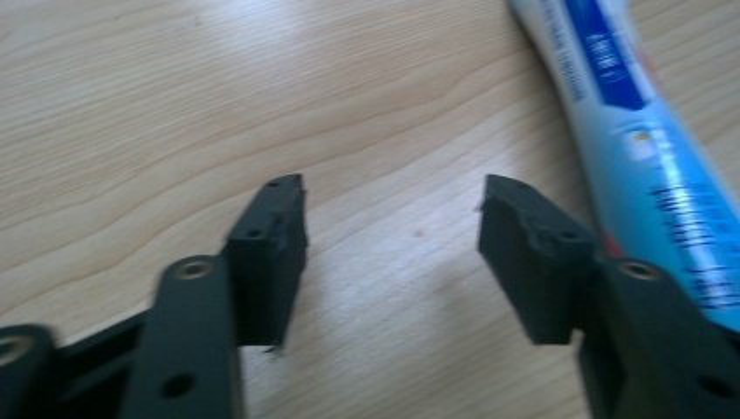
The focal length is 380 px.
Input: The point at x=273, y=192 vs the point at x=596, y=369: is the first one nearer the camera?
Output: No
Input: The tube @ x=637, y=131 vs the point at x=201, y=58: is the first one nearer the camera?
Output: Yes
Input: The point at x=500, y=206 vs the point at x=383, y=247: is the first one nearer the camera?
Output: Yes
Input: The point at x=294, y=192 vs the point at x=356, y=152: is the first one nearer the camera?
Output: Yes
